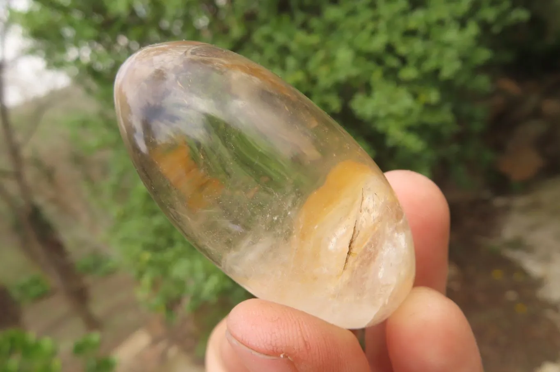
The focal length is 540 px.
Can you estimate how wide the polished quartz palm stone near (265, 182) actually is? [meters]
Probably around 0.030 meters.
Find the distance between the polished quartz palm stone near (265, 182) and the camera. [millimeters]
Approximately 86 millimeters.
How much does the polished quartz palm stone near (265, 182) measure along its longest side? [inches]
2.3 inches.
